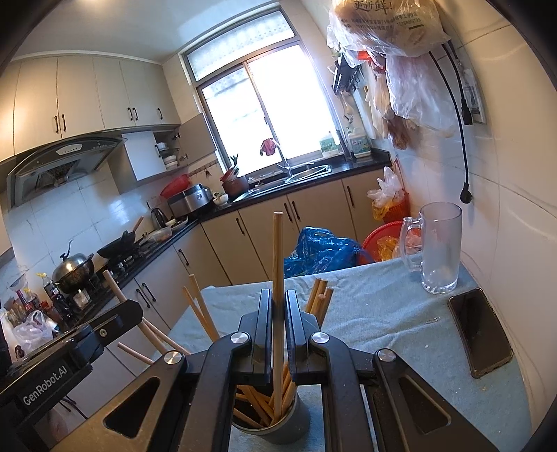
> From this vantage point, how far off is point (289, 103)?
Estimated at 1.62 m.
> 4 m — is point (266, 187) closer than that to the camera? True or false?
true
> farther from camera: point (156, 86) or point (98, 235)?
Point (156, 86), by depth.
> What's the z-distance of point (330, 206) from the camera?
Depth: 1.32 m.
